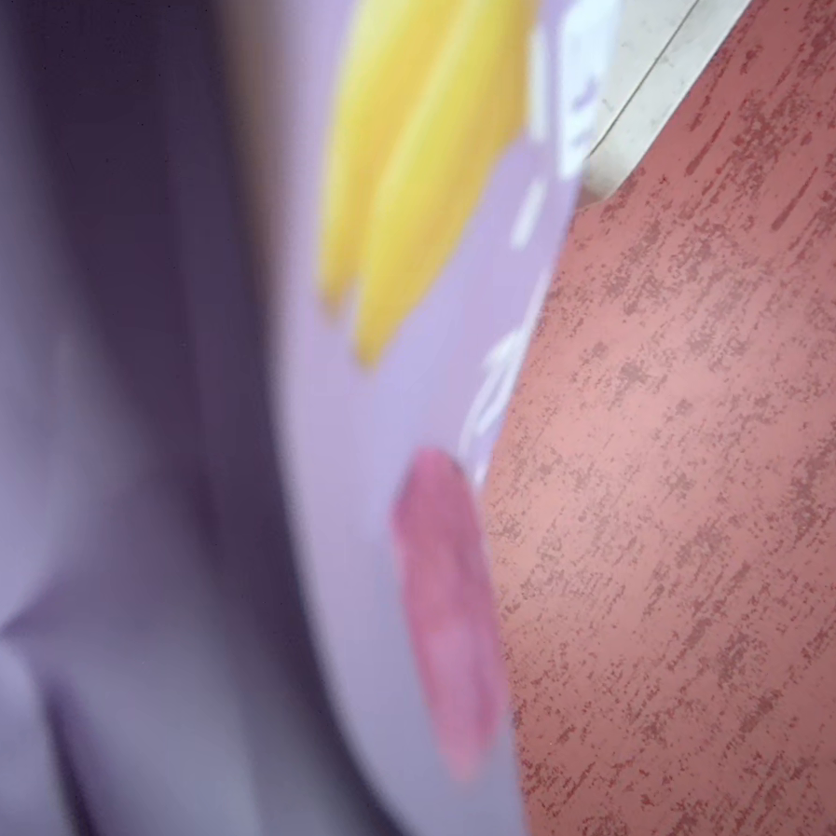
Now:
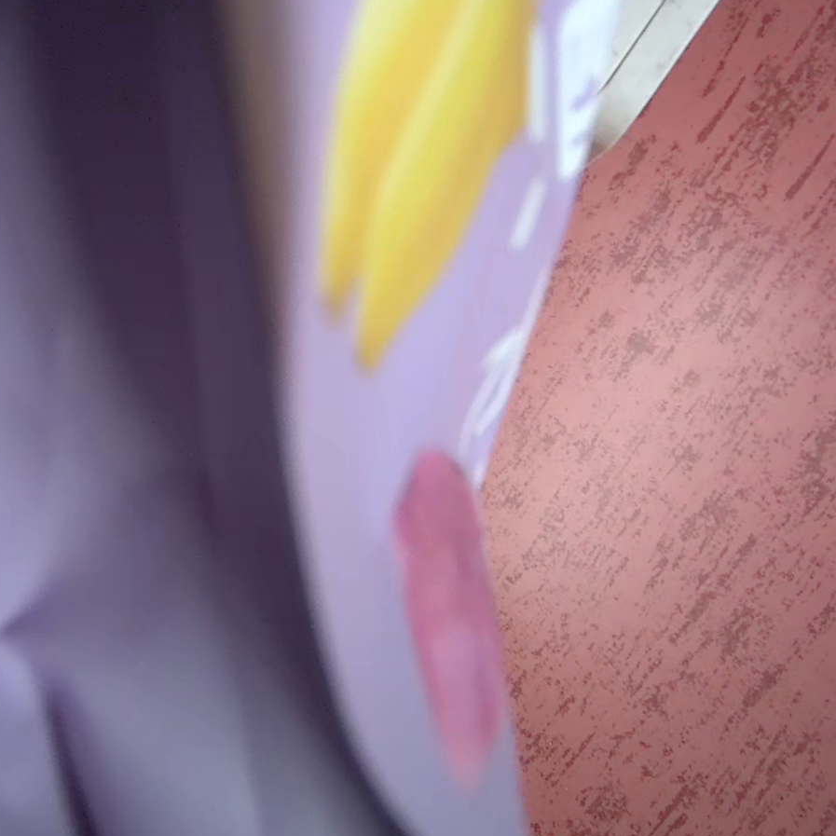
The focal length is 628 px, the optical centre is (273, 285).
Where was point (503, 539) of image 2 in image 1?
[502, 568]
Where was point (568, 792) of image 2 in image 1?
[569, 822]
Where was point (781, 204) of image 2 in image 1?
[767, 235]
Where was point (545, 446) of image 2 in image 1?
[542, 476]
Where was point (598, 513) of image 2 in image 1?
[595, 542]
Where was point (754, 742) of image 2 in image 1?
[752, 767]
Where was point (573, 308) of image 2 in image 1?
[567, 338]
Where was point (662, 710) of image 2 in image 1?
[661, 738]
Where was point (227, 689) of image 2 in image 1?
moved
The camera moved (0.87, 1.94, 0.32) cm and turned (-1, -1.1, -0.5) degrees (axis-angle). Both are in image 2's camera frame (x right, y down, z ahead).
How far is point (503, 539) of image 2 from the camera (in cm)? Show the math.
Same point in image 1: (502, 568)
Lens distortion: small, but non-square pixels can throw off triangulation
Depth by eye ≈ 60.9 cm
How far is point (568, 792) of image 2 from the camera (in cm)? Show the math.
Same point in image 1: (569, 822)
Lens distortion: small, but non-square pixels can throw off triangulation
Depth by eye ≈ 62.3 cm
